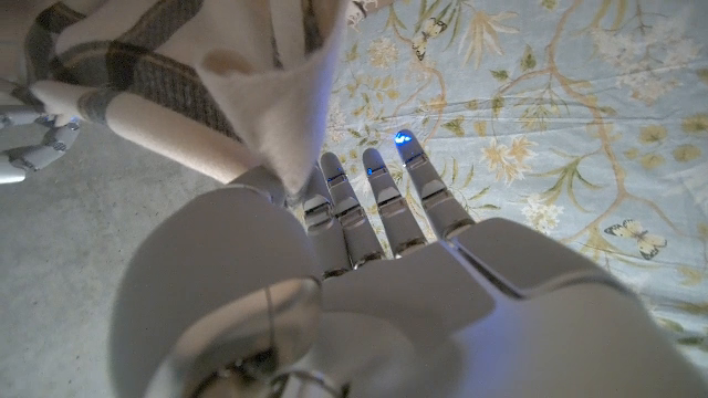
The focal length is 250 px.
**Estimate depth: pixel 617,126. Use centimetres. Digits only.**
46.9

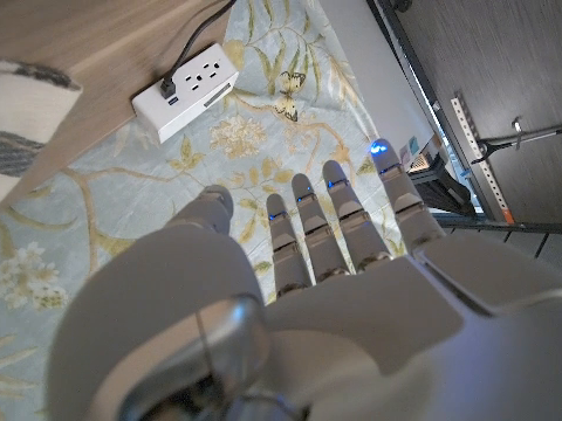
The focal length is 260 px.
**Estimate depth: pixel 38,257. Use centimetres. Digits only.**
37.0

